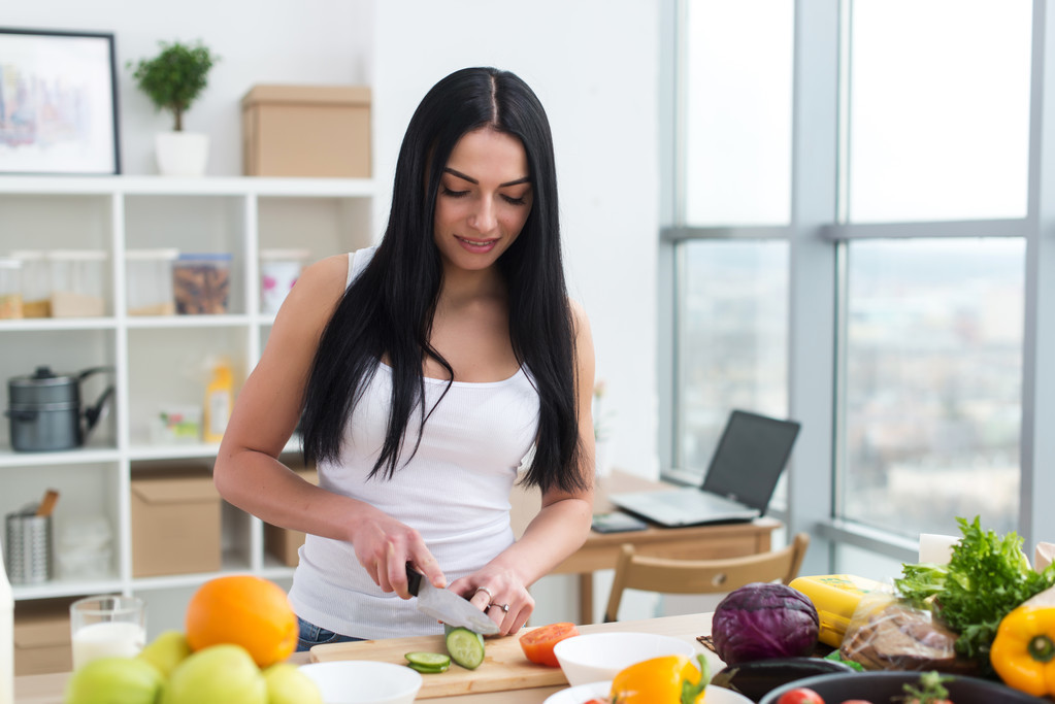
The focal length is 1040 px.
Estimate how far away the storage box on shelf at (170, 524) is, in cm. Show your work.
Opposite edges: (177, 474), (177, 574)
Actual size ≈ 29.6 cm
Apparent size = 574 − 474 = 100 px
Distance = focal length × actual size ÷ apparent size = 1040 × 29.6 ÷ 100 = 307.8 cm
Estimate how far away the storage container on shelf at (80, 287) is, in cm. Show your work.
Opposite edges: (76, 250), (76, 317)
Actual size ≈ 19.5 cm
Apparent size = 317 − 250 = 67 px
Distance = focal length × actual size ÷ apparent size = 1040 × 19.5 ÷ 67 = 302.7 cm
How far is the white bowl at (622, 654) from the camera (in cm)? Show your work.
Opposite edges: (559, 665), (692, 645)
Actual size ≈ 14.1 cm
Apparent size = √((692 − 559)² + (665 − 645)²) = 134 px
Distance = focal length × actual size ÷ apparent size = 1040 × 14.1 ÷ 134 = 109.4 cm
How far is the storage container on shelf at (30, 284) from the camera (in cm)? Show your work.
Opposite edges: (28, 250), (41, 317)
Actual size ≈ 20.0 cm
Apparent size = √((41 − 28)² + (317 − 250)²) = 68 px
Distance = focal length × actual size ÷ apparent size = 1040 × 20.0 ÷ 68 = 305.9 cm
